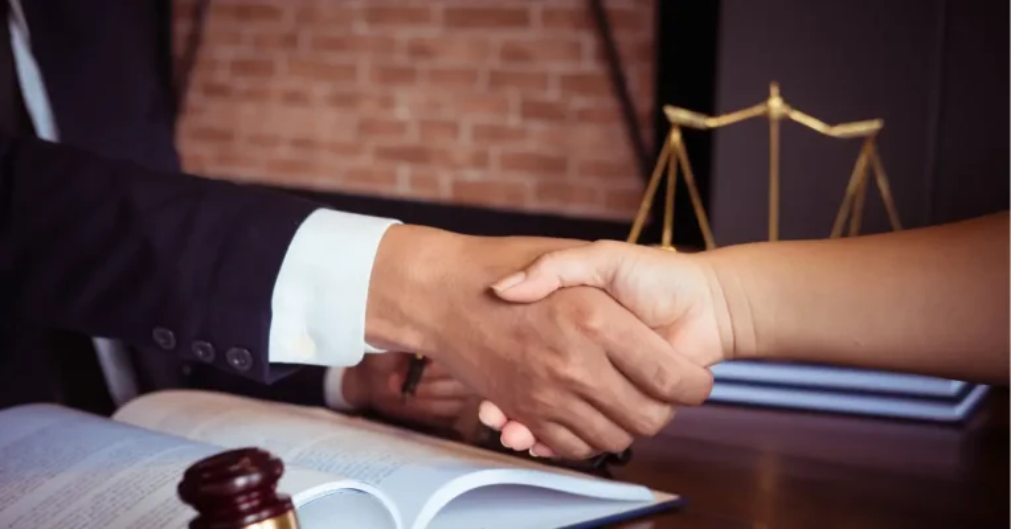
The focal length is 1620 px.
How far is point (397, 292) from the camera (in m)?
0.81
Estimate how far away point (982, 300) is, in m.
0.75
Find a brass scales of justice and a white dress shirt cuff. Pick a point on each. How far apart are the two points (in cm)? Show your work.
Brass scales of justice: pixel (776, 117), depth: about 111.9 cm
White dress shirt cuff: pixel (326, 290), depth: about 79.5 cm
Gap in the image plane: about 29.8 cm
Depth gap = 111.9 - 79.5 = 32.4 cm
Straight-line distance = sqrt(gap in the image plane^2 + depth gap^2) = sqrt(29.8^2 + 32.4^2) = 44.0 cm
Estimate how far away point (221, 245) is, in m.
0.78
